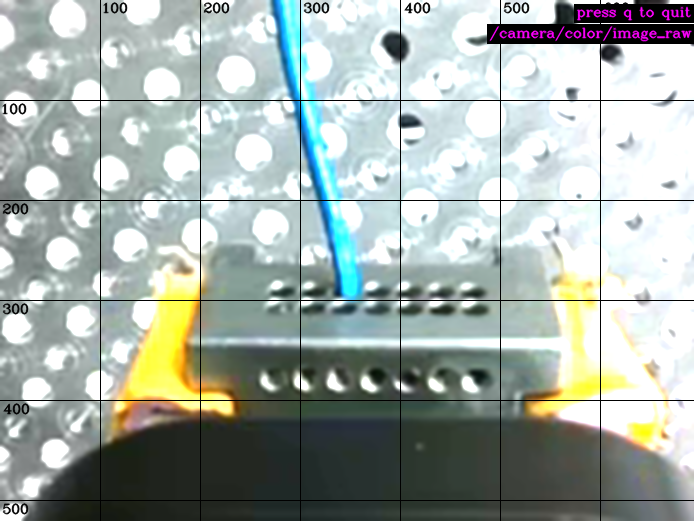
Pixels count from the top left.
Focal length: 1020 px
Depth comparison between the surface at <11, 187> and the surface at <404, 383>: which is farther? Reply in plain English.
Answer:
The surface at <11, 187> is further.
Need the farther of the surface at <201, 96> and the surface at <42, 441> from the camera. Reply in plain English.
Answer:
Farther: the surface at <42, 441>
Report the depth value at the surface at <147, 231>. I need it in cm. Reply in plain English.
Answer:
Depth: 27.7 cm.
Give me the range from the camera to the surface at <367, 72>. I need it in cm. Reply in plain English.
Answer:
It's about 26.7 cm away.
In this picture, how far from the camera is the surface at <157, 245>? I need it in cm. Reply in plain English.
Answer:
Its depth is about 27.8 cm.
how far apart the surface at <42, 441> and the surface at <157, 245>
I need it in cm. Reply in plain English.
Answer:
The distance is about 7.5 cm.
